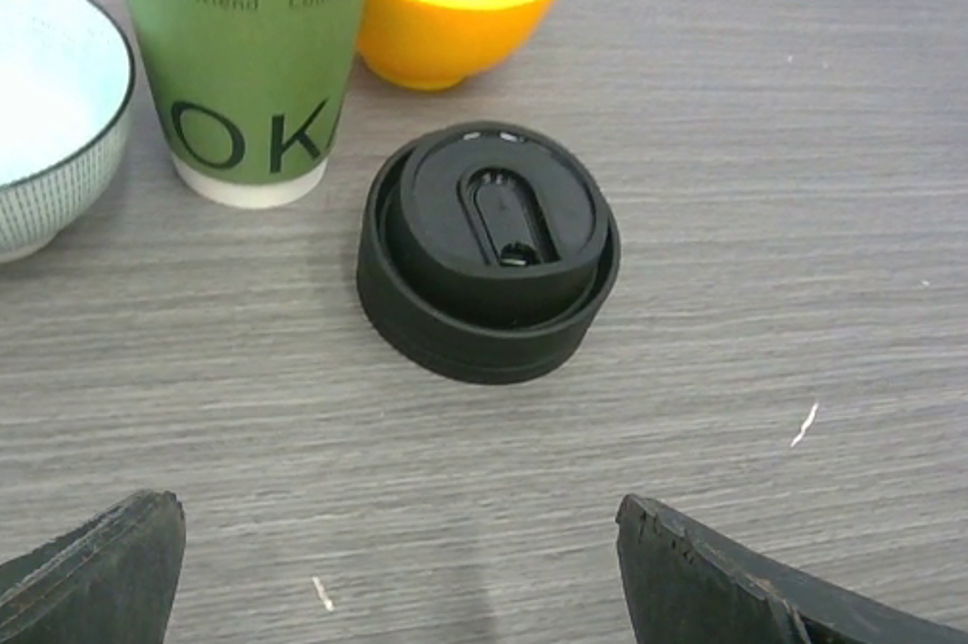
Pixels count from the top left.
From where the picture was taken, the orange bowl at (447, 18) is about 28.0 cm away.
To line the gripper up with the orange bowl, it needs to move 1.6 cm right.
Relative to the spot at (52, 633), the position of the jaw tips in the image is higher.
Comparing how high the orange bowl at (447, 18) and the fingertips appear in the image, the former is higher.
